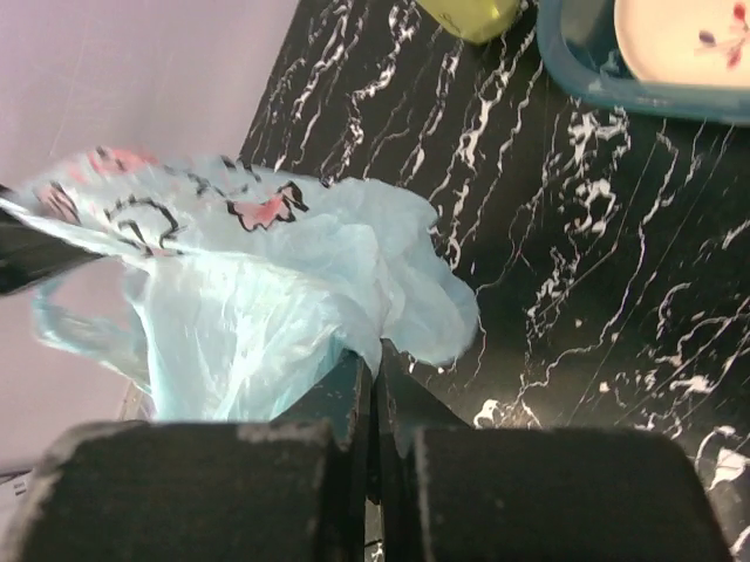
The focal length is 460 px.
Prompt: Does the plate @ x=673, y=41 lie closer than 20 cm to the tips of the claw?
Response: nope

